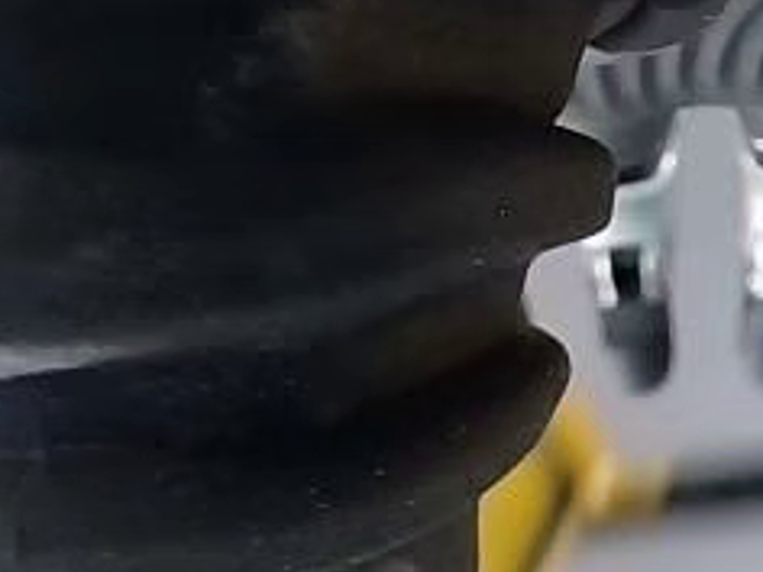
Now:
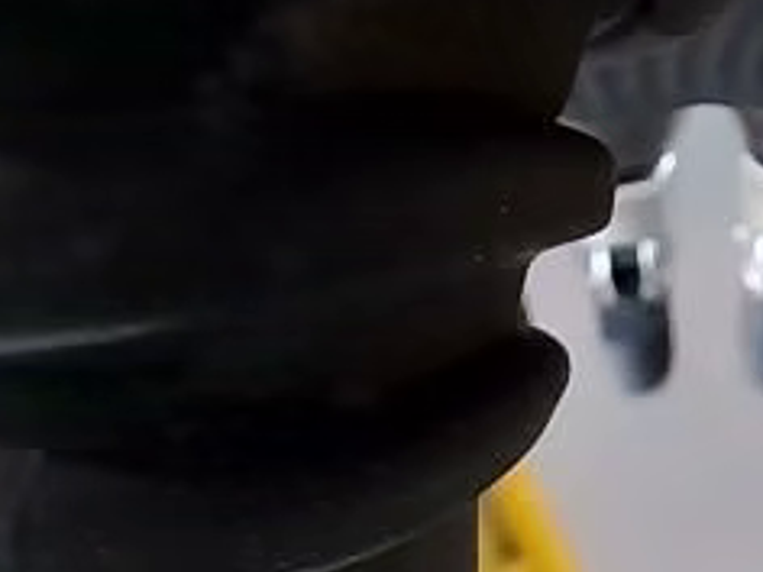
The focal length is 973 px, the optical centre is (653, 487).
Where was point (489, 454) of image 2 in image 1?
on the gripper
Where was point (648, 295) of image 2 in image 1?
on the gripper
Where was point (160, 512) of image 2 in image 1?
on the gripper
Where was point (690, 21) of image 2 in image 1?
on the gripper
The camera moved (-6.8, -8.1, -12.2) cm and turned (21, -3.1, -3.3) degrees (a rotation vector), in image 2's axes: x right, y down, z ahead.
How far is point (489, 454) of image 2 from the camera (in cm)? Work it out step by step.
Same point in image 1: it moves with the camera, so can't triangulate
Estimated depth ≈ 6.2 cm
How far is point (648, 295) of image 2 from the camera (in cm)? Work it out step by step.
Same point in image 1: it moves with the camera, so can't triangulate
Estimated depth ≈ 16.2 cm
